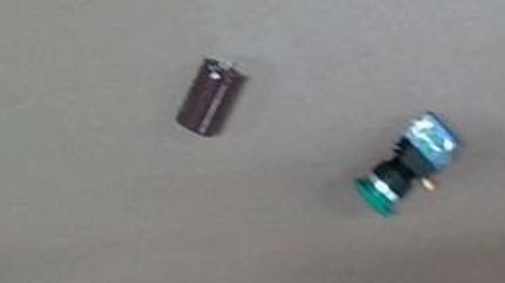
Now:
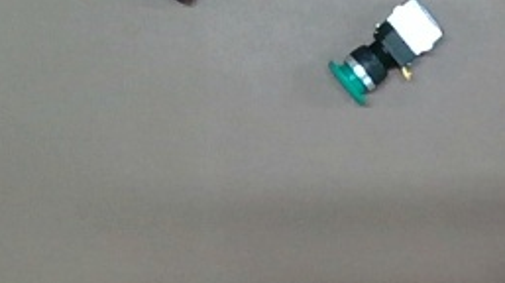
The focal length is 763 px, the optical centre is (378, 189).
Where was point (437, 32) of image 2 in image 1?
[453, 141]
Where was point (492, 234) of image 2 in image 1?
out of view
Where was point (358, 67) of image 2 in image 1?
[380, 183]
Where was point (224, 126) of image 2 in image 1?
[260, 245]
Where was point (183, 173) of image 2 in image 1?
out of view
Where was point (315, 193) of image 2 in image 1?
out of view
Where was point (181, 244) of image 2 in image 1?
out of view
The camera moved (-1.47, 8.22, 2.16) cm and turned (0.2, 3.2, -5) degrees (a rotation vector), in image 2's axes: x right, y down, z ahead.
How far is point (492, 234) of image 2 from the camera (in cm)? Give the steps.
Match in image 1: out of view, so can't triangulate
Depth by eye ≈ 56.9 cm
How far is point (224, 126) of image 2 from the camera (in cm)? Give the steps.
Match in image 1: (260, 245)
Lens distortion: small
Without the rotation = (260, 245) rotated by (-0.2, -3.2, 5) degrees = (211, 236)
Parallax in y = 236 − 126 = 110 px
Pixels from centre = 236 − 189 = 47 px
Depth = (focal length × move down − pixels from centre × move ahead) / parallax = (763 × 8.22 − 47 × 2.16) / 110 = (6271.86 − 101.52) / 110 = 6170.34 / 110 = 56.1 cm
